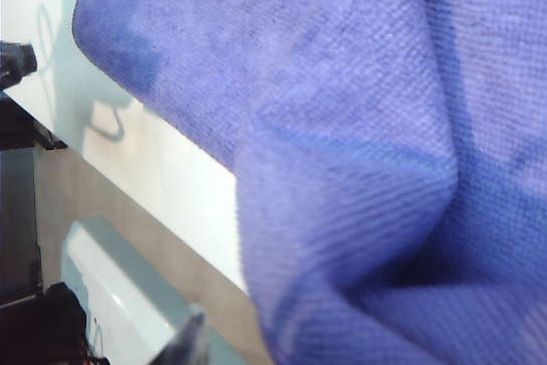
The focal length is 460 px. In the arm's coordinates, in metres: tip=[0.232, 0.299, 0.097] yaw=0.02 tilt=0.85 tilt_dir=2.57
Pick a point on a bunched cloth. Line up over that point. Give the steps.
Bunched cloth: pixel (402, 148)
Going straight down, the gripper lands at: (311, 302)
Offset right in the picture ≈ 0.003 m
Offset up in the picture ≈ 0.032 m
Picture right, in the arm's axes = (cos(yaw), sin(yaw)) = (cos(0.02), sin(0.02)) = (1.000, 0.020)
Picture up, in the arm's axes = (-sin(yaw), cos(yaw)) = (-0.020, 1.000)
Move = offset right × picture right + offset up × picture up = 0.003 × (1.000, 0.020) + 0.032 × (-0.020, 1.000) = (0.002, 0.032) m
Goal = tip + move = (0.232, 0.299) + (0.002, 0.032) = (0.234, 0.331) m
Length of the move = √(0.002² + 0.032²) = 0.032 m
Lined up before the move (within 0.02 m)? 0.032 ≥ 0.02, so no
